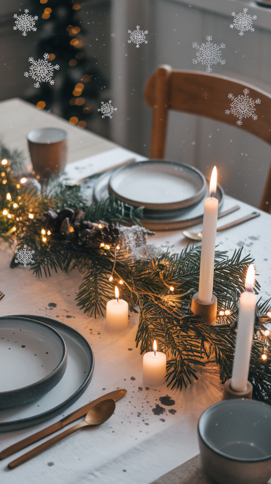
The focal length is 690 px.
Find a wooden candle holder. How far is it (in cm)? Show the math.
Location: (204, 309)
Endpoints: (193, 296), (215, 320)
Size in pixels = √((215 − 193)² + (320 − 296)²) = 33 px
Real size ≈ 4.7 cm
Depth = focal length × real size / size in pixels = 690 × 4.7 / 33 = 98.3 cm
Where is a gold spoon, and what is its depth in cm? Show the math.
Location: (89, 420)
Endpoints: (9, 467), (115, 403)
Size in pixels = √((115 − 9)² + (467 − 403)²) = 124 px
Real size ≈ 17.0 cm
Depth = focal length × real size / size in pixels = 690 × 17.0 / 124 = 94.6 cm
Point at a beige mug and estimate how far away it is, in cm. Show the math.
Location: (48, 151)
Endpoints: (46, 179), (48, 128)
Size in pixels = √((48 − 46)² + (179 − 128)²) = 51 px
Real size ≈ 10.7 cm
Depth = focal length × real size / size in pixels = 690 × 10.7 / 51 = 144.8 cm
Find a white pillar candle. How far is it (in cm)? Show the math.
Location: (208, 243)
Endpoints: (204, 302), (215, 166)
Size in pixels = √((215 − 204)² + (302 − 166)²) = 136 px
Real size ≈ 19.1 cm
Depth = focal length × real size / size in pixels = 690 × 19.1 / 136 = 96.9 cm
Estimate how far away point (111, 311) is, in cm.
109.5
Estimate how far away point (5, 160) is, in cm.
149.8
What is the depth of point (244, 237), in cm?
130.2
